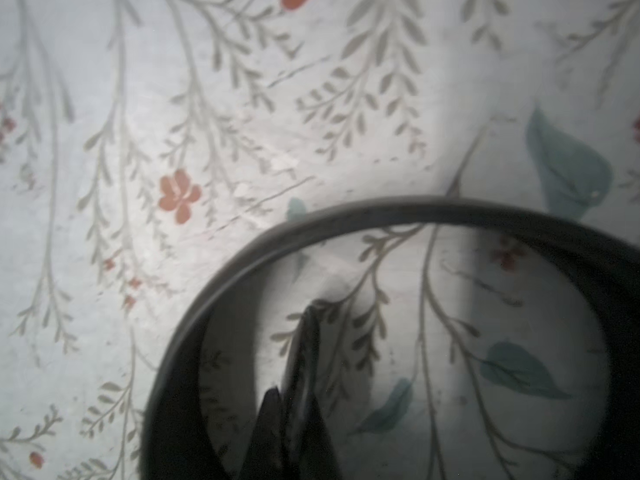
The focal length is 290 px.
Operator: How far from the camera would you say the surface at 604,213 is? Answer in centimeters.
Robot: 10 cm.
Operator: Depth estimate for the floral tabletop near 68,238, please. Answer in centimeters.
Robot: 9 cm.
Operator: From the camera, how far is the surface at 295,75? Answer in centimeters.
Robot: 8 cm.
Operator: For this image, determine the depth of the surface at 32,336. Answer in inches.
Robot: 4 in.
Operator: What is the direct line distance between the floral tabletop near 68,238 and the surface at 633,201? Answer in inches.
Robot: 7 in.
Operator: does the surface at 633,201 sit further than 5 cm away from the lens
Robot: Yes.
